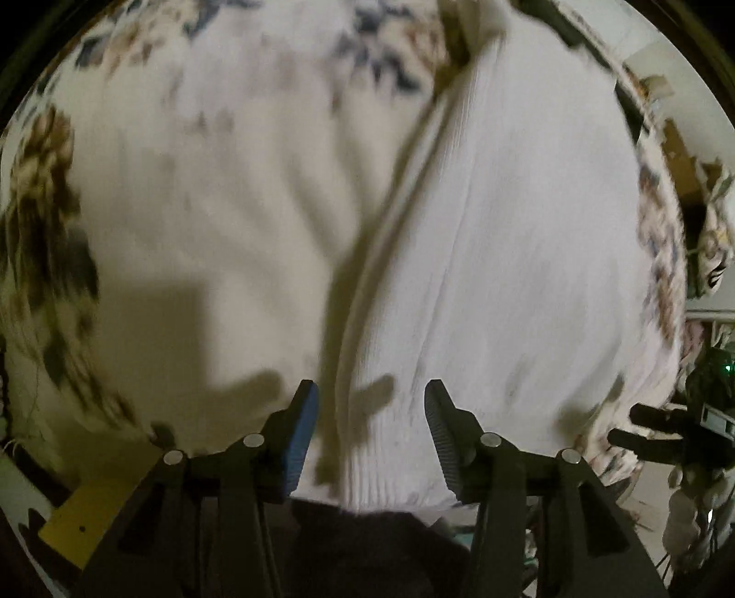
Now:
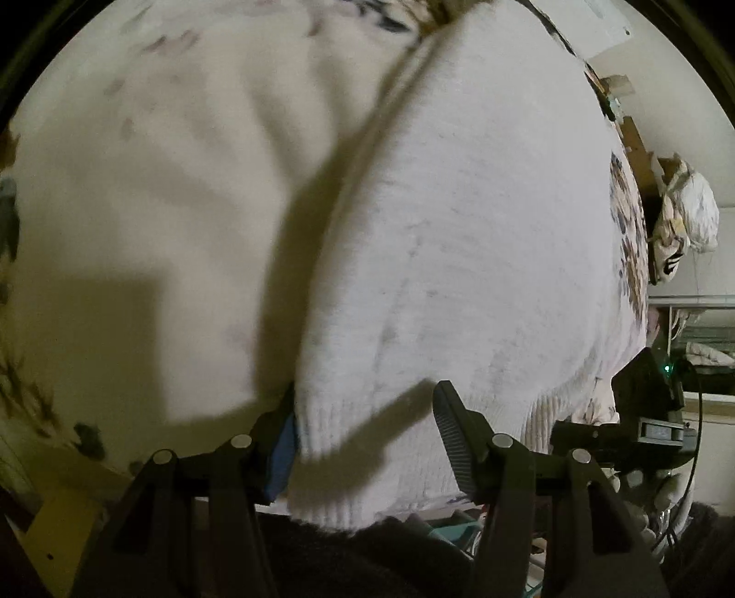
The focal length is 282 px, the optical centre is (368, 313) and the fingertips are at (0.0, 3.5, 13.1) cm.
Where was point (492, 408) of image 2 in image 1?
[506, 426]
